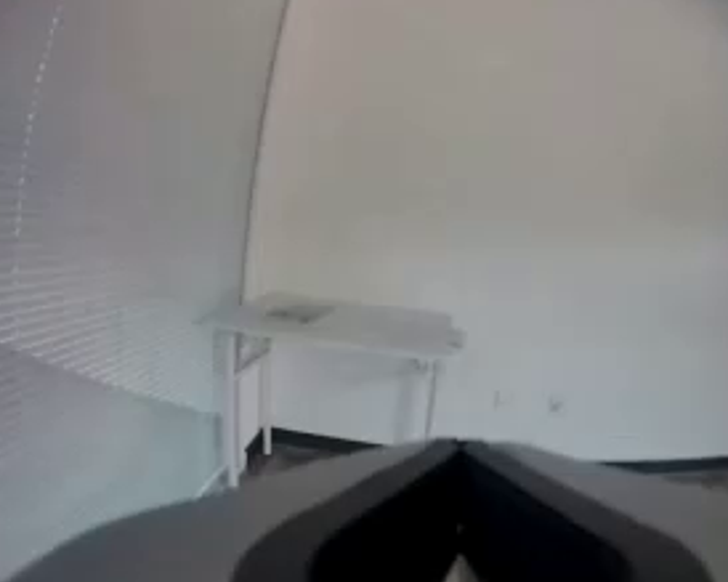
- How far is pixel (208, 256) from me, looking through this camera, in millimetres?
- 1237 mm
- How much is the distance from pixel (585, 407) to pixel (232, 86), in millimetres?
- 1739 mm
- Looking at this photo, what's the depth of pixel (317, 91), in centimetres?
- 153.1 cm
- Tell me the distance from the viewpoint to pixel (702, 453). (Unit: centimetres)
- 134.1 cm
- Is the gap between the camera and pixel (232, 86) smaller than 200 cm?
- yep
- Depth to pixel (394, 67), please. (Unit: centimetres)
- 144.6 cm
